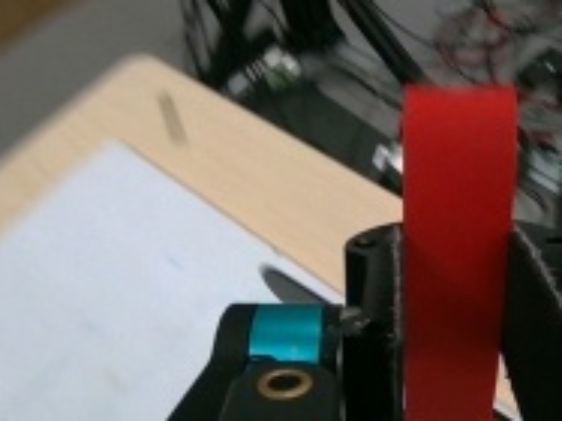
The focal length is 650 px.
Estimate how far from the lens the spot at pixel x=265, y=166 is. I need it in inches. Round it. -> 20
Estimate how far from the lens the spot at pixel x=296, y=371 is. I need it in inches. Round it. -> 3
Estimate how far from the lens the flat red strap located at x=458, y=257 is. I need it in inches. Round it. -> 4
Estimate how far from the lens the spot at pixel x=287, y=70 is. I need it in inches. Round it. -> 59
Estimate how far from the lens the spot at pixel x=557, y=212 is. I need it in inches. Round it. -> 43
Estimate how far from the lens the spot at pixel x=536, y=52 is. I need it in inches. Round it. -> 54
